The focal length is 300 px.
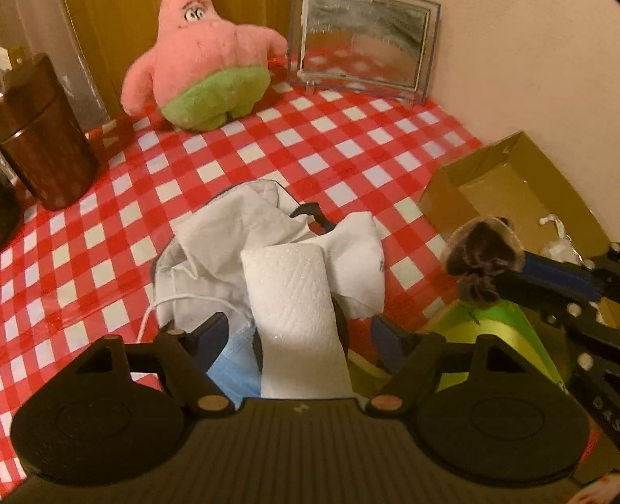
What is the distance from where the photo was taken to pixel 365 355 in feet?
0.787

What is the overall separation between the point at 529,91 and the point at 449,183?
23.0 cm

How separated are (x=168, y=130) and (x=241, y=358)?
331 mm

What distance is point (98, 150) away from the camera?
1.117 feet

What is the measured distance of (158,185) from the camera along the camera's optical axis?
1.034ft

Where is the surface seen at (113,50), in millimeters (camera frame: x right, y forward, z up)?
(-286, 287, 295)

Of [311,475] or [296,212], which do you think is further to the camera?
[296,212]

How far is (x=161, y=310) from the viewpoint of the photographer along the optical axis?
169mm

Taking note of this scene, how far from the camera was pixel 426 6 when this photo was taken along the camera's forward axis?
0.295m

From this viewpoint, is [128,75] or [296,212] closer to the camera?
[296,212]

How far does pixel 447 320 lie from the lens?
0.178 meters

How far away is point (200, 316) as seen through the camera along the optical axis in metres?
0.184

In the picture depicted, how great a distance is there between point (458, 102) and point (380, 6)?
0.200 metres

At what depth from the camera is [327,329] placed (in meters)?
0.176

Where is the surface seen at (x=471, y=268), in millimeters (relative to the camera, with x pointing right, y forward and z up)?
(96, 157, -10)

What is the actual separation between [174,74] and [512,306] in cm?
40.2

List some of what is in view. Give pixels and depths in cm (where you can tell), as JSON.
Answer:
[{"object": "red-and-white checked tablecloth", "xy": [336, 153], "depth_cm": 35.0}, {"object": "folded paper towel", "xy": [294, 304], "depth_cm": 17.2}, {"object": "blue face mask", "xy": [236, 371], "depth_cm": 17.8}, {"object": "white cord", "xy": [181, 296]}, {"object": "brown cardboard box", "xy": [518, 180], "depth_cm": 35.2}]

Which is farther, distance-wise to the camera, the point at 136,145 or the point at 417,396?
the point at 136,145
